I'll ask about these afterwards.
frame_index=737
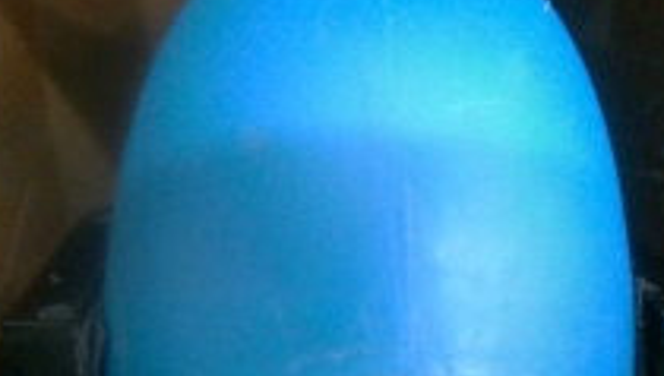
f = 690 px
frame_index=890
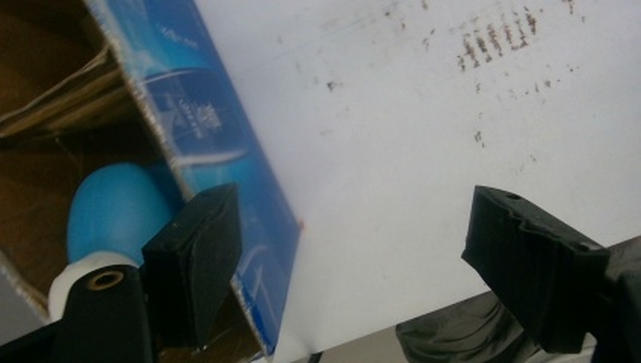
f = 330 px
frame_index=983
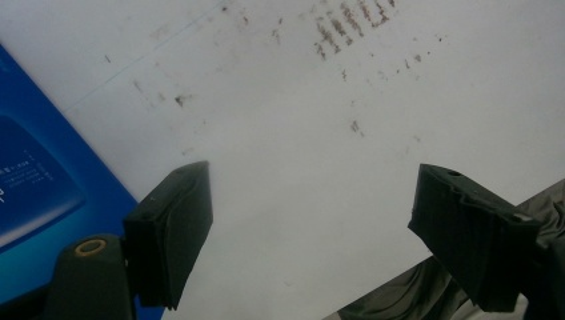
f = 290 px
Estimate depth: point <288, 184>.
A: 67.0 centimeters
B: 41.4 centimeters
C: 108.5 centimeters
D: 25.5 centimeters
D: 25.5 centimeters
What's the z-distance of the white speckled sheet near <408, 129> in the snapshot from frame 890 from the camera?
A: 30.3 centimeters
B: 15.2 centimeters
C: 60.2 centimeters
A: 30.3 centimeters
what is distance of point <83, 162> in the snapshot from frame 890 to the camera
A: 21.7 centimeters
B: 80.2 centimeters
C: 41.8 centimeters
A: 21.7 centimeters
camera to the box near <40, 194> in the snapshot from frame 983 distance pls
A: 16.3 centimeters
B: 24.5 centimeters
A: 16.3 centimeters
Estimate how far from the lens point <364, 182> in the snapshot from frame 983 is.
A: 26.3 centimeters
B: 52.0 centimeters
A: 26.3 centimeters
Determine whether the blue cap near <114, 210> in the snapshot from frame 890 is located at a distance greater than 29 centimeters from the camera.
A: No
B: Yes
A: No
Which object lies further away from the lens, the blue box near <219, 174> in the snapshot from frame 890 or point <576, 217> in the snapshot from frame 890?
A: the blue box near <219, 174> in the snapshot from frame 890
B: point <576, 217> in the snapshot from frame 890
B: point <576, 217> in the snapshot from frame 890
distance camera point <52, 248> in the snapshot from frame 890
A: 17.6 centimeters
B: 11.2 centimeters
A: 17.6 centimeters
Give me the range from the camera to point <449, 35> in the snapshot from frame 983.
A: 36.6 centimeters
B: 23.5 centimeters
B: 23.5 centimeters
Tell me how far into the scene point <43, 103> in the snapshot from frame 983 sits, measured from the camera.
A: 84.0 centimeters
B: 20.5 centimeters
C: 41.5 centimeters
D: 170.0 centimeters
B: 20.5 centimeters
